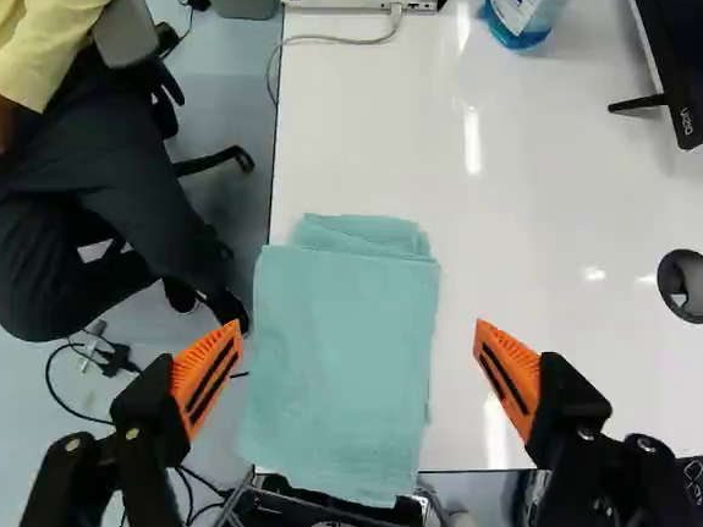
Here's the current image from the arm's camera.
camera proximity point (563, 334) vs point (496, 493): Point (563, 334).
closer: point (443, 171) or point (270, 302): Point (270, 302).
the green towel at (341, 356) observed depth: 29.7 centimetres.
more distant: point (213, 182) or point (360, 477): Point (213, 182).
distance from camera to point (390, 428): 28.2 centimetres.
